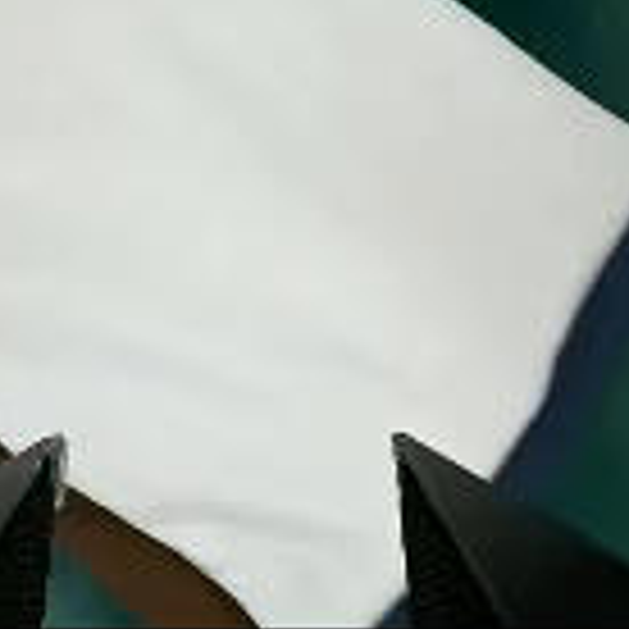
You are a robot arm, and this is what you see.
**In this picture, how far from the camera is the spot at pixel (521, 476)?**
42.5 cm.

**Depth estimate for the spot at pixel (307, 458), please.**
40.6 cm.

**dist the spot at pixel (307, 458) to the spot at pixel (243, 193)?**
10.4 cm.

**How far into the scene is the spot at pixel (558, 480), counting from the camera?**
42.5 cm.

